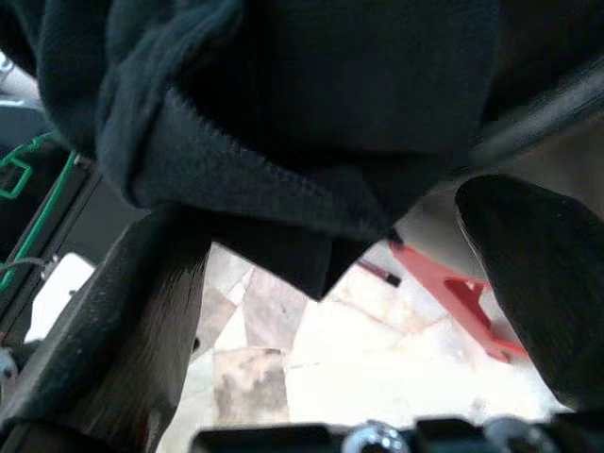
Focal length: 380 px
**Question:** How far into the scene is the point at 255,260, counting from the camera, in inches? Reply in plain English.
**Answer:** From the viewpoint of this photo, the point at 255,260 is 3.9in away.

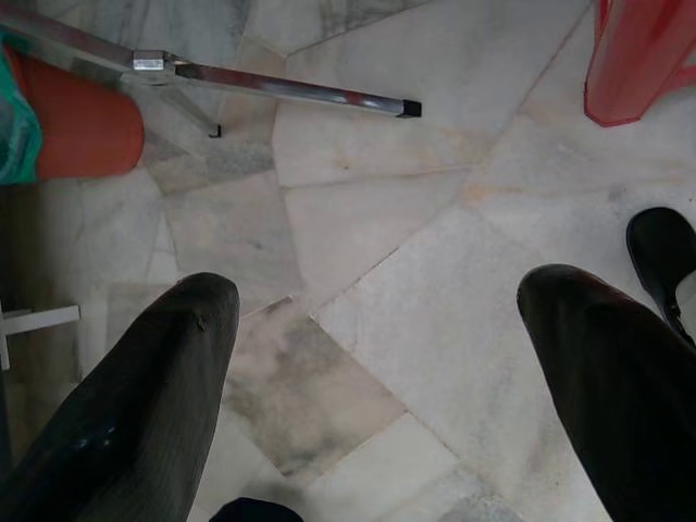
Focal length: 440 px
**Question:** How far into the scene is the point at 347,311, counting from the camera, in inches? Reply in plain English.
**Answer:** From the viewpoint of this photo, the point at 347,311 is 29.0in away.

